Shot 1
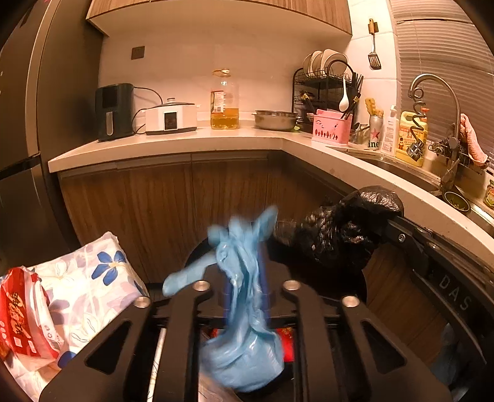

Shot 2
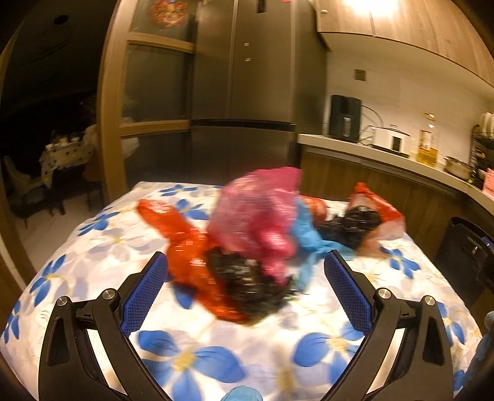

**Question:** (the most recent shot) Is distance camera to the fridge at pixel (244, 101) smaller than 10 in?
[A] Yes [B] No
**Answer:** [B] No

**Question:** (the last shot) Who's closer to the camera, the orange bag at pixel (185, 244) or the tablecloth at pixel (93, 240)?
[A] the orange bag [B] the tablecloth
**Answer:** [A] the orange bag

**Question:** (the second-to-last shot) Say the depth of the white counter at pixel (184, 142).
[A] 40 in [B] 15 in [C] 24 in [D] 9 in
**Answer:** [C] 24 in

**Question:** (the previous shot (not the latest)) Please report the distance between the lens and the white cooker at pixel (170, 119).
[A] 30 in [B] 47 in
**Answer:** [A] 30 in

